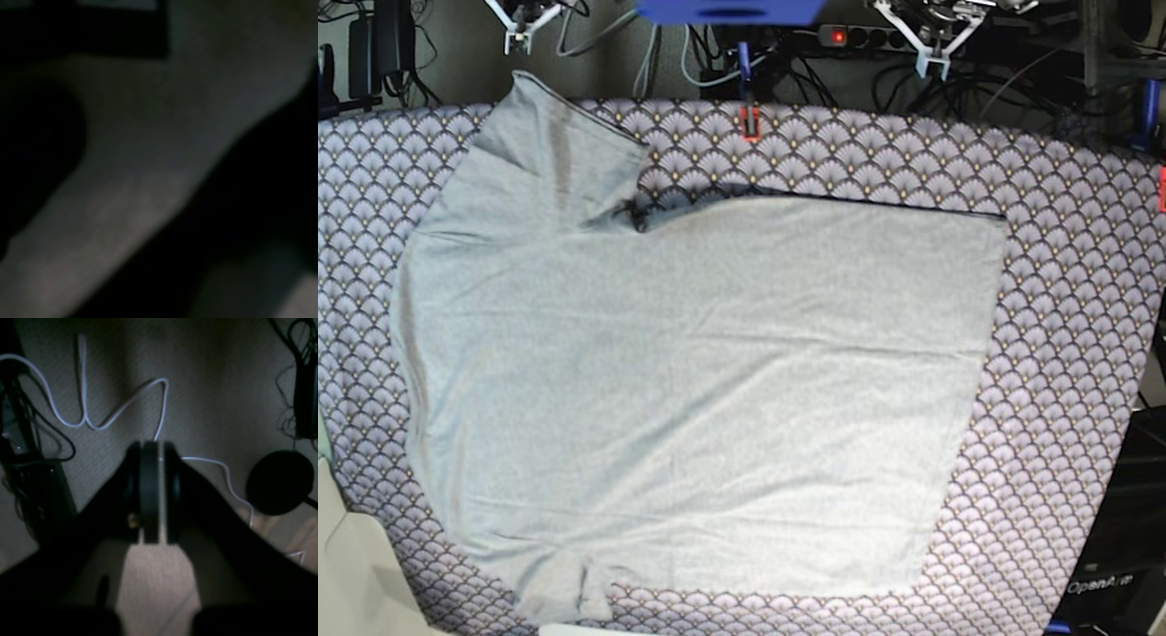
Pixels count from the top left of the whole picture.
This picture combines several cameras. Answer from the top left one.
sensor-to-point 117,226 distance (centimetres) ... 86.0
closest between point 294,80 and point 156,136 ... point 294,80
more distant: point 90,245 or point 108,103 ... point 90,245
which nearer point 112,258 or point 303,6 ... point 303,6
